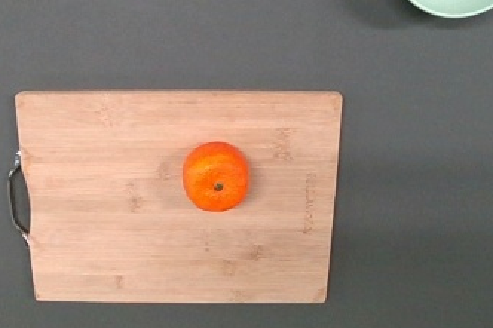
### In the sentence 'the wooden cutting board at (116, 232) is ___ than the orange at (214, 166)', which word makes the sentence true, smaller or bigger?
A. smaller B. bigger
B. bigger

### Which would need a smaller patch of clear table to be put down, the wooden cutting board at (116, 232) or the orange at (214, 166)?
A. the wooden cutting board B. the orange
B. the orange

